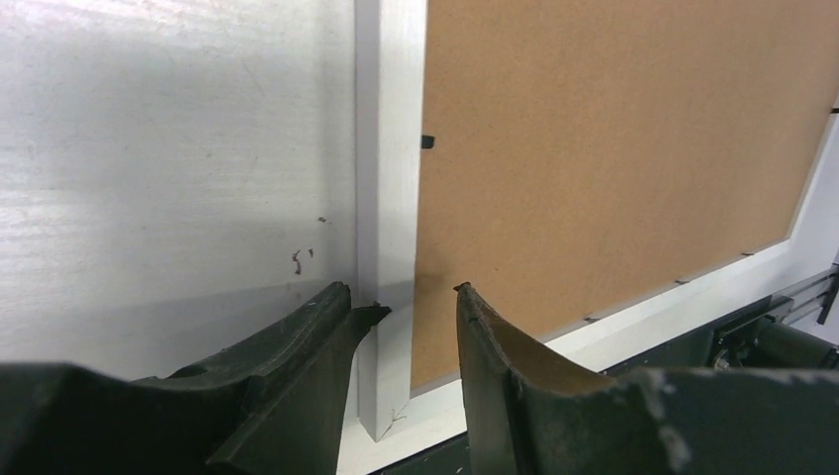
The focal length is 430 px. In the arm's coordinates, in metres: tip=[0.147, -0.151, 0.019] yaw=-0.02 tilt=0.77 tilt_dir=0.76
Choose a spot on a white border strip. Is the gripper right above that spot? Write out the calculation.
White border strip: pixel (394, 244)
Going straight down, the gripper lands at: (398, 288)
Offset right in the image ≈ -0.002 m
Offset up in the image ≈ 0.017 m
Image right, in the arm's axes = (cos(yaw), sin(yaw)) = (cos(-0.02), sin(-0.02)) = (1.000, -0.020)
Image up, in the arm's axes = (-sin(yaw), cos(yaw)) = (0.020, 1.000)
Move = offset right · image right + offset up · image up = -0.002 · (1.000, -0.020) + 0.017 · (0.020, 1.000) = (-0.002, 0.017) m
Target = tip + move = (0.147, -0.151) + (-0.002, 0.017) = (0.145, -0.134) m
Distance to move = √((-0.002)² + 0.017²) = 0.017 m
Lined up (within 0.02 m)? 0.017 < 0.02, so yes
